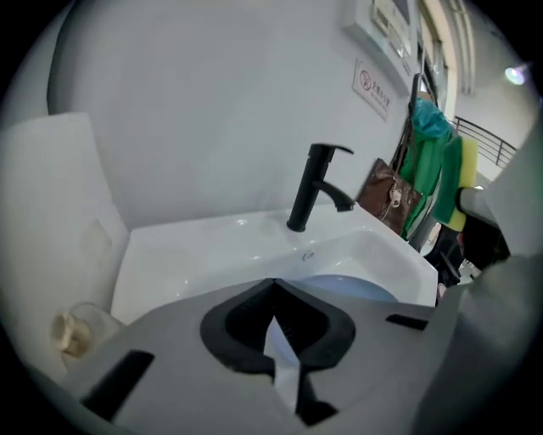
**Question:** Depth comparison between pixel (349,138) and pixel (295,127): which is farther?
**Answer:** Pixel (349,138).

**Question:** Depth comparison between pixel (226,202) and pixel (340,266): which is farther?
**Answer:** Pixel (340,266).

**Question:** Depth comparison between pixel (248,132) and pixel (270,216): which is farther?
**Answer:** Pixel (270,216).

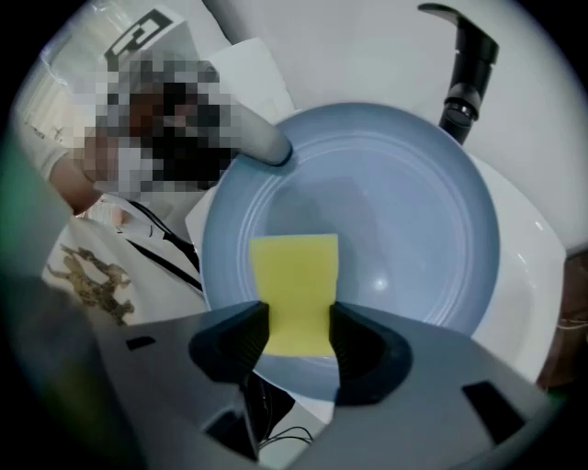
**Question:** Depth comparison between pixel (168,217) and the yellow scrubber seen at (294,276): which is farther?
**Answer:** Pixel (168,217).

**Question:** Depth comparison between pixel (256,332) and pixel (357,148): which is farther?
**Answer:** Pixel (357,148).

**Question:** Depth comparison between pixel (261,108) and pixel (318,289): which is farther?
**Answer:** Pixel (261,108).

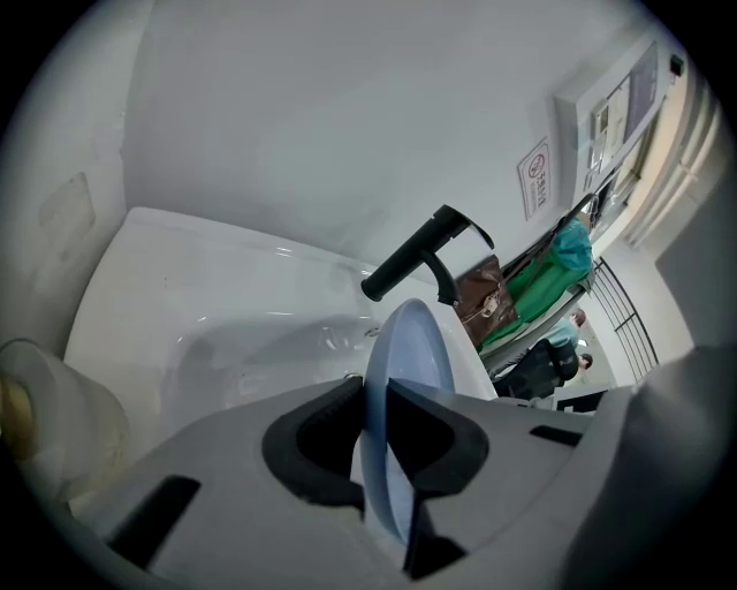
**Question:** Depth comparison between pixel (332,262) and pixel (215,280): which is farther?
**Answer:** Pixel (332,262).

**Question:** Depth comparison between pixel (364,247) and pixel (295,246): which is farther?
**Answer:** Pixel (364,247).

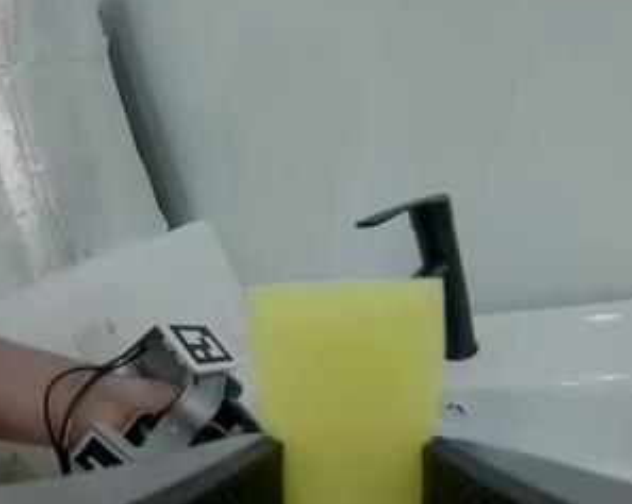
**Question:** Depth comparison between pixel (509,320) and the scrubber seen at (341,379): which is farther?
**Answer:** Pixel (509,320).

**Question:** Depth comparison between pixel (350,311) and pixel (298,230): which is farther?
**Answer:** Pixel (298,230).

